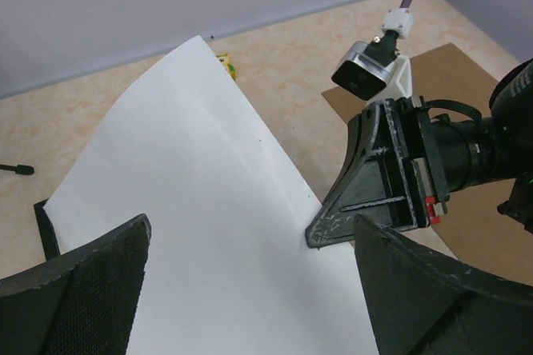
State whether the brown cardboard sheet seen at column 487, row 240 appears left or right of the gripper. Return JSON.
Answer:
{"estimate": "right"}
How far ahead of your fingertips is the brown cardboard sheet, counting only the way the gripper faces? [metres] Return JSON.
Answer:
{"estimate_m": 0.152}
